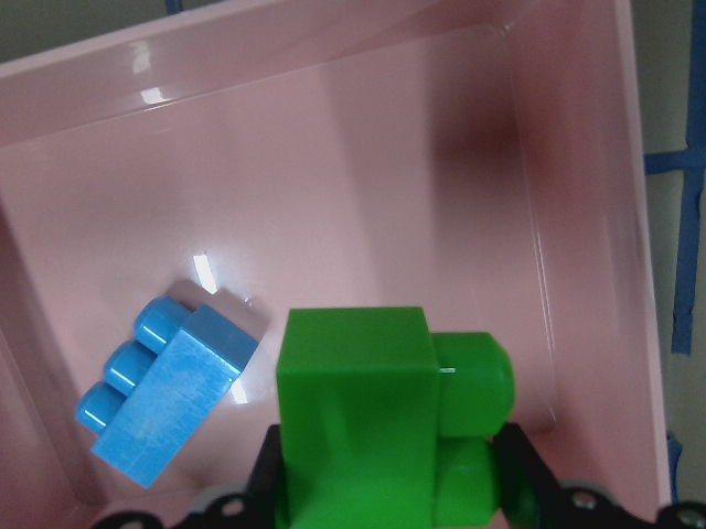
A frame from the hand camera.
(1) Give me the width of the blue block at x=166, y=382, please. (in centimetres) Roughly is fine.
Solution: Around 6 cm across.
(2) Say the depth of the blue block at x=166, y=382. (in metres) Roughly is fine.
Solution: Estimated at 0.26 m.
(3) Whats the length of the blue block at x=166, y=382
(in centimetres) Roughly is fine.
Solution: Best guess, 10 cm.
